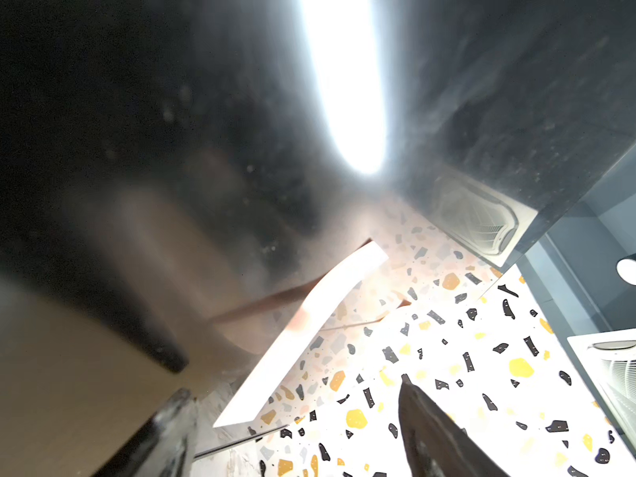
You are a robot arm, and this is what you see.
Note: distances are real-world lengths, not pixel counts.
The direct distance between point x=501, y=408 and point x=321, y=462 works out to 20 inches.
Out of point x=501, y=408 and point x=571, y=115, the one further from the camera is point x=501, y=408.
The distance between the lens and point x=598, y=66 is 3 inches.
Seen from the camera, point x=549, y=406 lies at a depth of 29 inches.
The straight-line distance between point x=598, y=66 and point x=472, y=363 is 35 inches.
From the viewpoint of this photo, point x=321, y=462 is 30 inches away.
